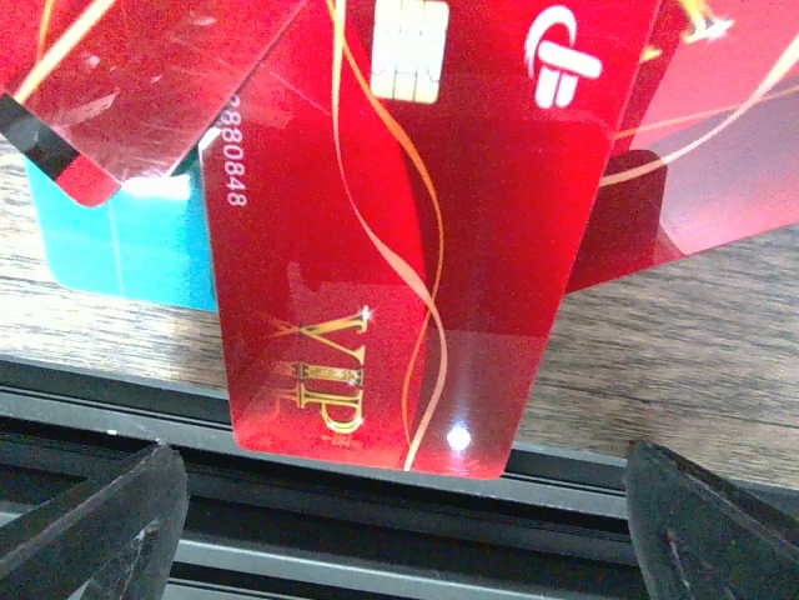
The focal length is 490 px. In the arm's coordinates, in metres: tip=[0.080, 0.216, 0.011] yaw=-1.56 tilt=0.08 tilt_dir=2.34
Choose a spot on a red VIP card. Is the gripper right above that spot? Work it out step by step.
Red VIP card: pixel (403, 165)
Spot straight below the gripper: (405, 469)
Offset right in the picture ≈ 0.000 m
Offset up in the picture ≈ 0.060 m
Picture right, in the arm's axes = (cos(yaw), sin(yaw)) = (cos(-1.56), sin(-1.56)) = (0.011, -1.000)
Picture up, in the arm's axes = (-sin(yaw), cos(yaw)) = (1.000, 0.011)
Move = offset right × picture right + offset up × picture up = 0.000 × (0.011, -1.000) + 0.060 × (1.000, 0.011) = (0.060, 0.001) m
Goal = tip + move = (0.080, 0.216) + (0.060, 0.001) = (0.140, 0.217) m
Distance to move = √(0.060² + 0.001²) = 0.060 m
Lined up (within 0.02 m)? 0.060 ≥ 0.02, so no
